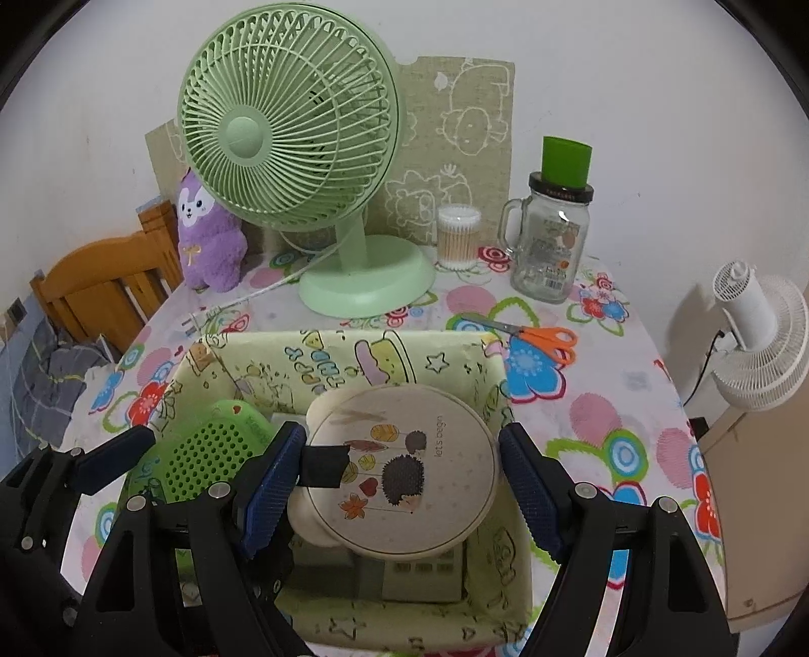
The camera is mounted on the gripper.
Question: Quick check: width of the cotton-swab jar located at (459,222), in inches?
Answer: About 2.1 inches

